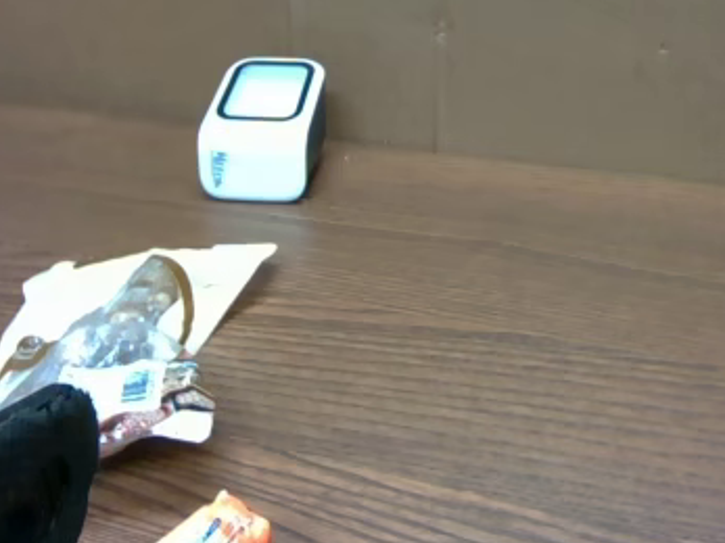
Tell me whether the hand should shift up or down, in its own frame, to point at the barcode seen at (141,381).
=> down
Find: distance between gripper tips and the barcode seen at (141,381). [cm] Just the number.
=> 26.3
